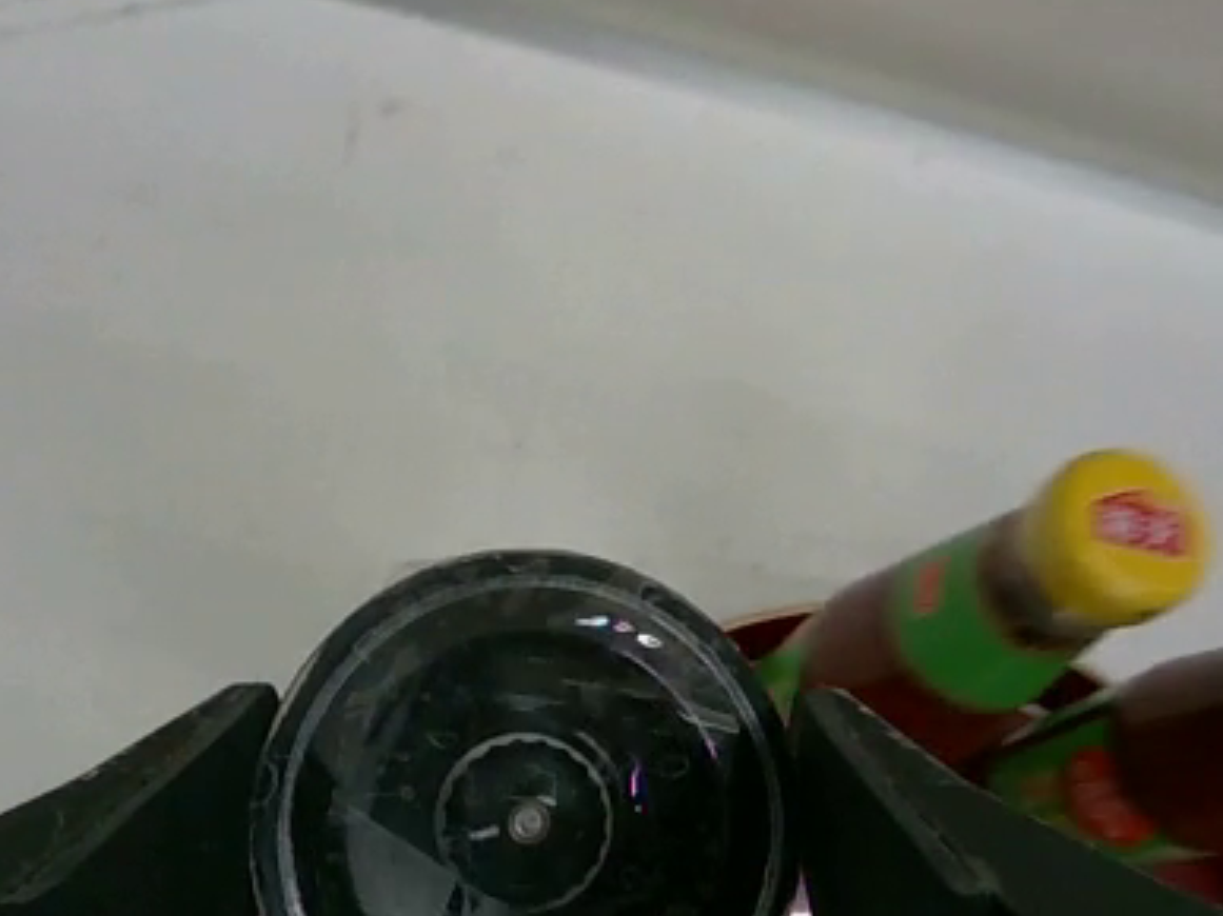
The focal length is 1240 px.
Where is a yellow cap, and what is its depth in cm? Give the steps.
Position in the image: (1113, 538)
Edge pixels: (1051, 477), (1176, 602)
Size in pixels = sqrt((1176 - 1051)**2 + (602 - 477)**2) = 177 px
Actual size ~ 3.2 cm
Distance = focal length * actual size / size in pixels = 1240 * 3.2 / 177 = 22.4 cm
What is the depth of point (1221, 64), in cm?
48.0
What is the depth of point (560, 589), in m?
0.147
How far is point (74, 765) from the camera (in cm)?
36.4
